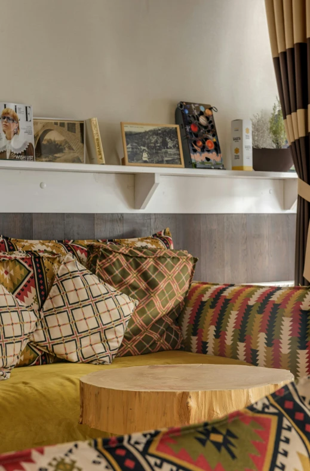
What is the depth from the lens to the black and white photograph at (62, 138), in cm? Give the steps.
Edge pixels: (34, 140), (84, 140)
Physical span parallel to the image plane ≈ 22.5 cm
Span in pixels = 84 − 34 = 50 px
Focal length ≈ 510 px
Depth = focal length × physical span / span in pixels = 510 × 22.5 / 50 = 229.5 cm
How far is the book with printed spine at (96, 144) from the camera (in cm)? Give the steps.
Edge pixels: (89, 118), (97, 164)
Physical span parallel to the image plane ≈ 20.8 cm
Span in pixels = √((97 − 89)² + (164 − 118)²) = 47 px
Depth = focal length × physical span / span in pixels = 510 × 20.8 / 47 = 225.7 cm
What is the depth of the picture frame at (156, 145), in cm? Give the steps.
Edge pixels: (122, 144), (181, 146)
Physical span parallel to the image plane ≈ 28.7 cm
Span in pixels = √((181 − 122)² + (146 − 144)²) = 59 px
Depth = focal length × physical span / span in pixels = 510 × 28.7 / 59 = 248.1 cm
